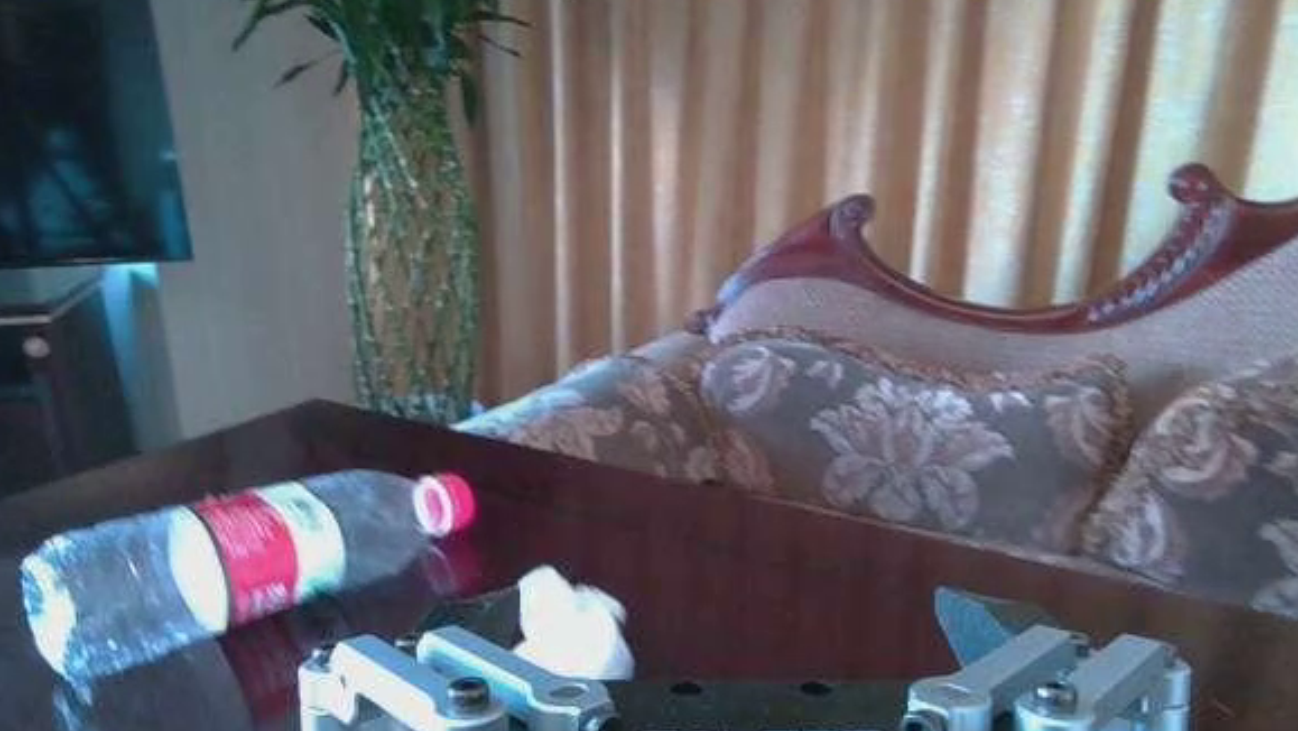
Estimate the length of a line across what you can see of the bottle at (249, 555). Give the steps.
Physical size ~ 5.9 cm
Endpoints: (228, 497), (270, 613)
Size in the image = sqrt((270 - 228)**2 + (613 - 497)**2) = 123 px
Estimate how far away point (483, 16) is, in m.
1.916
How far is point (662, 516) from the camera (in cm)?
53.5
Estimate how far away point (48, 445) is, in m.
2.019
